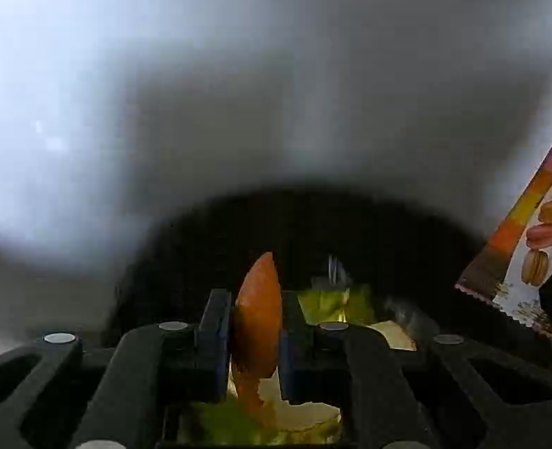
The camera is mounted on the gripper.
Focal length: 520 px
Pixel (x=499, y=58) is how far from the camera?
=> 28.4cm
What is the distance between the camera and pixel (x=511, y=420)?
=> 6.6cm
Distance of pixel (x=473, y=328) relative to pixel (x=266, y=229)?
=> 15.9cm
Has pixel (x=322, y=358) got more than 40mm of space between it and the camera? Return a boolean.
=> true
